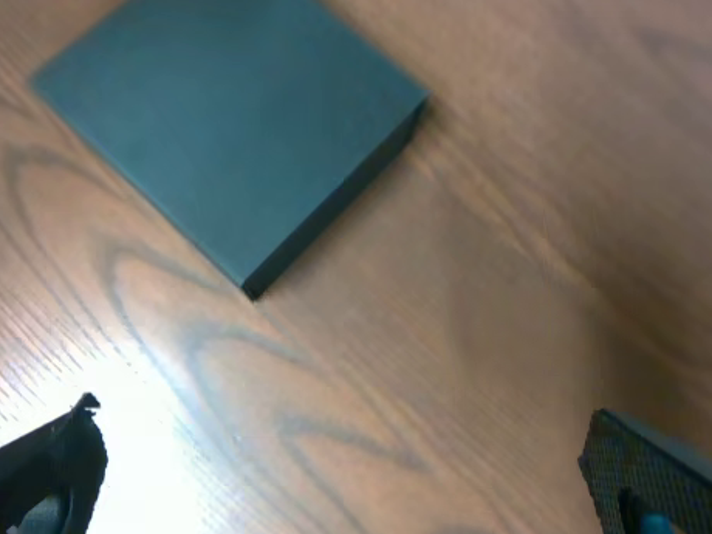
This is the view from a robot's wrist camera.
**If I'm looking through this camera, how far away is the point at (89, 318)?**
373 millimeters

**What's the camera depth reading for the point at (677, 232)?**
432 millimeters

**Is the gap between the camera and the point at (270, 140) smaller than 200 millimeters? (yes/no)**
no

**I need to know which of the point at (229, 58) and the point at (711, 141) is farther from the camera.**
the point at (711, 141)

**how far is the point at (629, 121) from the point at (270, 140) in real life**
325 millimeters

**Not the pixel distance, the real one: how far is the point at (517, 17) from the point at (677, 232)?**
236 millimeters

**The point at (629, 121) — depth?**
450 millimeters

